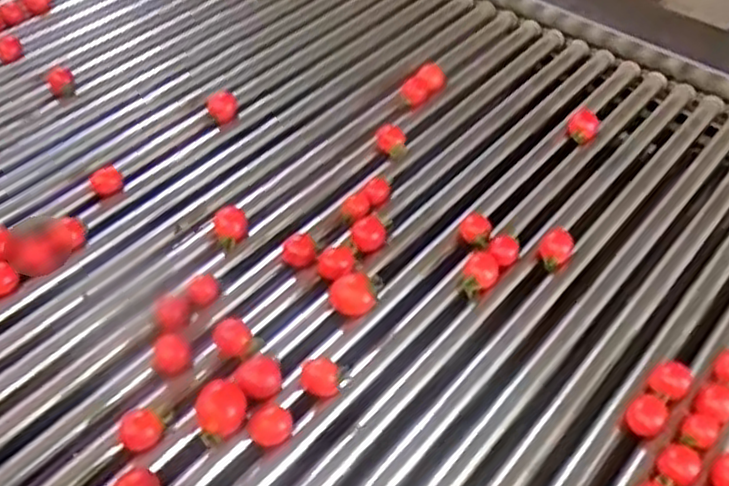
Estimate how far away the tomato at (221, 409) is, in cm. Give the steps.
Endpoints: (221, 379), (222, 439)
Physical size ≈ 4.3 cm
Size in the image = √((222 - 221)² + (439 - 379)²) = 60 px
Focal length ≈ 740 px
Depth = focal length · physical size / size in the image = 740 · 4.3 / 60 = 53.0 cm
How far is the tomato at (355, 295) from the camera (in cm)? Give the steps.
Endpoints: (328, 295), (376, 295)
Physical size ≈ 3.9 cm
Size in the image = 376 - 328 = 48 px
Depth = focal length · physical size / size in the image = 740 · 3.9 / 48 = 60.1 cm
